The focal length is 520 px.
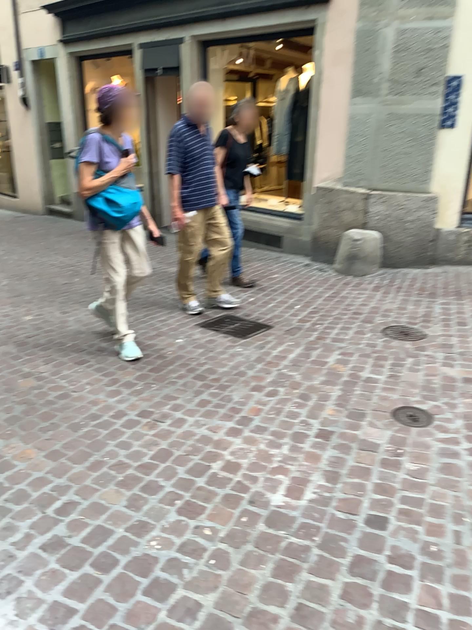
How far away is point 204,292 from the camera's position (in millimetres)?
4734

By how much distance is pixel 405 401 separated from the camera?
9.28 ft

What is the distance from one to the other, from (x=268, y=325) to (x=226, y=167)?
5.37ft

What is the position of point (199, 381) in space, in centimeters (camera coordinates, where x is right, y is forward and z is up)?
(-21, 311, -44)

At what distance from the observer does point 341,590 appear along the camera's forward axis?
166 centimetres

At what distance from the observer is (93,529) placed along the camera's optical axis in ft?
6.31

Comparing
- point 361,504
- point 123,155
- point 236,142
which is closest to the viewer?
point 361,504

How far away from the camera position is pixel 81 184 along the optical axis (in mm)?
3172

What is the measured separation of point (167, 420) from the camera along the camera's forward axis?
8.79 ft

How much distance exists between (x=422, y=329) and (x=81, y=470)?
8.51ft

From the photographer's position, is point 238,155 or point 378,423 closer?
point 378,423

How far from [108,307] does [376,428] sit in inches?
72.0

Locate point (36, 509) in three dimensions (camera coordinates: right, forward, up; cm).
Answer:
(-77, 204, -78)

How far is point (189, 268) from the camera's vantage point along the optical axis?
13.9 ft

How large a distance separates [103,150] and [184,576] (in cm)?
239

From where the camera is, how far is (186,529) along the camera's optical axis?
1920 mm

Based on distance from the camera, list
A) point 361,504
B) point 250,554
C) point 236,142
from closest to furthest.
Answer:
1. point 250,554
2. point 361,504
3. point 236,142

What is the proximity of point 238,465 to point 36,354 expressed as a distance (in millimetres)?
1887

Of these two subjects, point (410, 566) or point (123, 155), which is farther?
point (123, 155)

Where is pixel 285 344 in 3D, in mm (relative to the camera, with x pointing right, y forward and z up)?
(348, 3637, -253)

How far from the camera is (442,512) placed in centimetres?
199

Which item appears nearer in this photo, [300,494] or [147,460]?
[300,494]

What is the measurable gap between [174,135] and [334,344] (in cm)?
195
